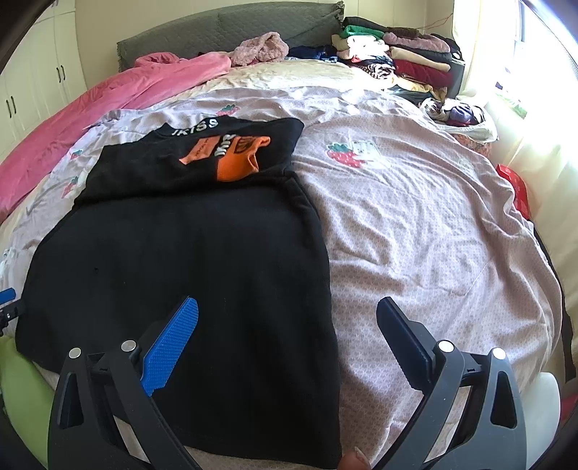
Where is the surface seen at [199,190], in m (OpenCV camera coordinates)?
(-0.104, -0.055, 0.242)

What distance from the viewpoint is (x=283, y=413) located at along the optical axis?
107 millimetres

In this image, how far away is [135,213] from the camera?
0.727 ft

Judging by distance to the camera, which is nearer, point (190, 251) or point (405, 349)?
point (405, 349)

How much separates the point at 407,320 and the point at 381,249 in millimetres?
108

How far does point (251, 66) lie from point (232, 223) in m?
1.419

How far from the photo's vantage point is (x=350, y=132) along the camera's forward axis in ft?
1.108

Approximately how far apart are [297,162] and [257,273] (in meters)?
0.171

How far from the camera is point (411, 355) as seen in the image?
2.64 inches

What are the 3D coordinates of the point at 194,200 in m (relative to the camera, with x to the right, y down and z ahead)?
(-0.104, -0.041, 0.231)

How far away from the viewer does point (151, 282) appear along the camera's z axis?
0.166 metres

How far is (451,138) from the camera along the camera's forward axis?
0.350 metres

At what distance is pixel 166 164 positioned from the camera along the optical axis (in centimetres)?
26.0

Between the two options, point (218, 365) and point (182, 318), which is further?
point (218, 365)

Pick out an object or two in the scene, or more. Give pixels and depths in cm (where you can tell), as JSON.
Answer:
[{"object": "pink blanket", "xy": [119, 94]}, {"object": "grey headboard", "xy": [224, 25]}, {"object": "black garment", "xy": [188, 267], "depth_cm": 17.4}, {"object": "lilac strawberry-print sheet", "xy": [415, 216], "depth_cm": 21.6}]

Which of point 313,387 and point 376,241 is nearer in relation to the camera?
point 313,387

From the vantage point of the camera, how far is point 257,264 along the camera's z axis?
16.7 cm

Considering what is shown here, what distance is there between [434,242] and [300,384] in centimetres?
18.6
